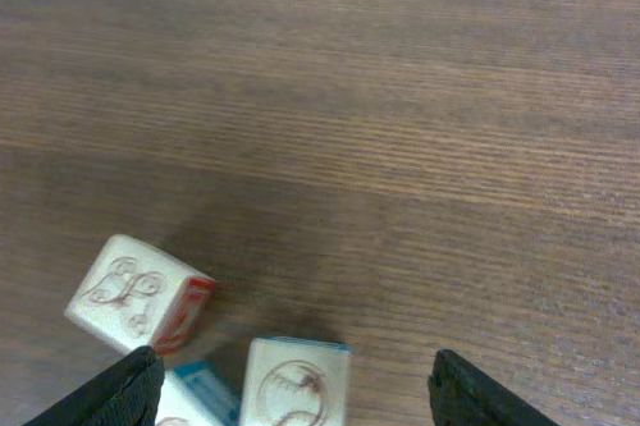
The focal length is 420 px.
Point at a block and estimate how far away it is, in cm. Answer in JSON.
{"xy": [141, 296], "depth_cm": 13.3}
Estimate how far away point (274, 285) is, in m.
0.161
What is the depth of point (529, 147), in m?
0.164
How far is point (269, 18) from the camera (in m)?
0.193
